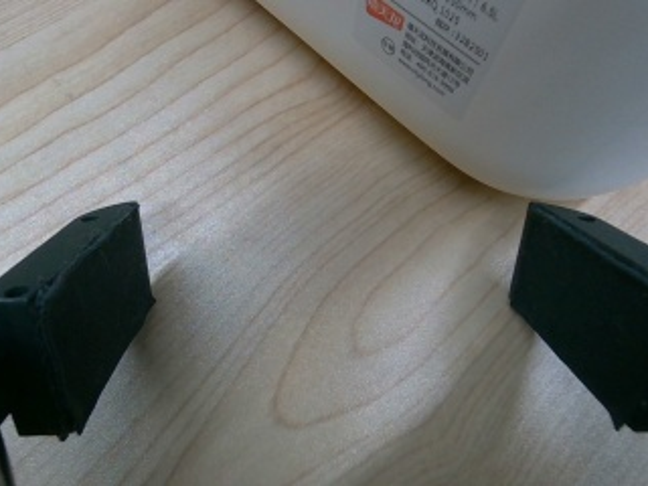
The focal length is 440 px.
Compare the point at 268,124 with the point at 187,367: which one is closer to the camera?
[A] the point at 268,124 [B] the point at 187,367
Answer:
[B]
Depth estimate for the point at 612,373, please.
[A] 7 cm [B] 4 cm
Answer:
[A]
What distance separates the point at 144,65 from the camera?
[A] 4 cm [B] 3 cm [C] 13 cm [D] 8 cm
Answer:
[C]
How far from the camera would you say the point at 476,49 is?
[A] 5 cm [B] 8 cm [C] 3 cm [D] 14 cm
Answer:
[B]
